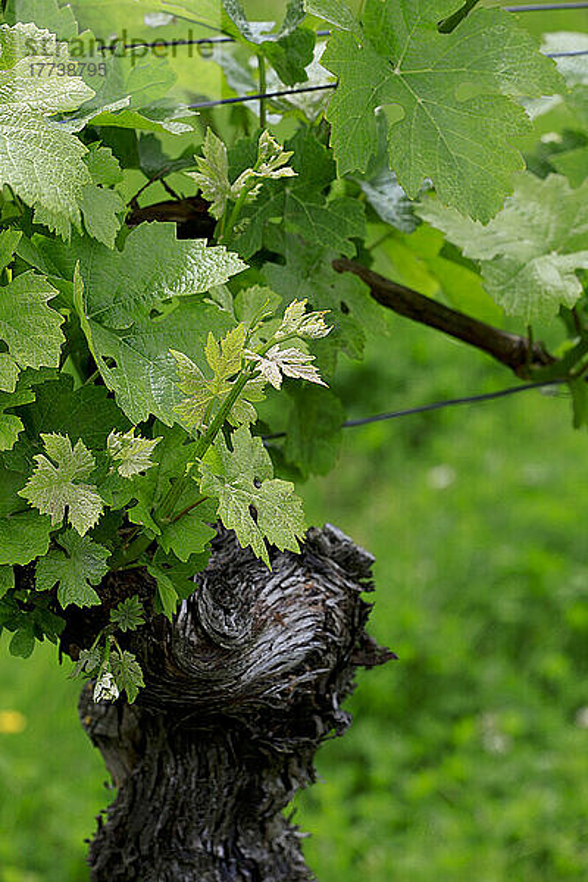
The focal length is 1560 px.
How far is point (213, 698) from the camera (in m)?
1.057
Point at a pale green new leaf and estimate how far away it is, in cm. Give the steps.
Location: (256, 491)
Edge pixels: (218, 438), (290, 550)
Size in the image = √((290 - 218)² + (550 - 438)²) = 133 px
Actual size ≈ 7.4 cm
Distance = focal length × actual size / size in the image = 1560 × 7.4 / 133 = 86.8 cm
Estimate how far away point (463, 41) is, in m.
0.952
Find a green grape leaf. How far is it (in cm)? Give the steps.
Location: (140, 271)
Edge pixels: (62, 277), (244, 265)
Size in the image = √((244 - 62)² + (277 - 265)²) = 182 px
Actual size ≈ 10.7 cm
Distance = focal length × actual size / size in the image = 1560 × 10.7 / 182 = 91.7 cm
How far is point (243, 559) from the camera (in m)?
1.090
